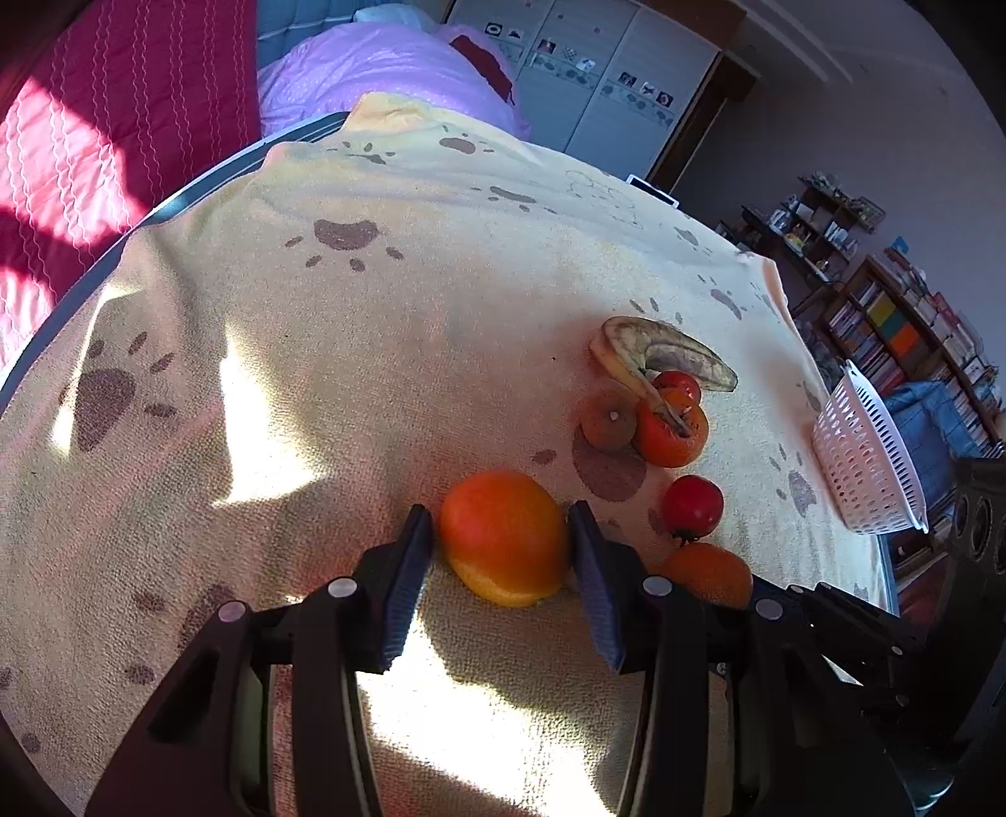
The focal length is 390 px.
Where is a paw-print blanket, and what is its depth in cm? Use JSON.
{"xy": [368, 324], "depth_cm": 16.9}
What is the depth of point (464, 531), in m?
0.106
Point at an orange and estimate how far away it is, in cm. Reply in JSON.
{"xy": [501, 528], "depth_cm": 10.5}
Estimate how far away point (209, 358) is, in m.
0.128
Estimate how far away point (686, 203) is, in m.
4.009
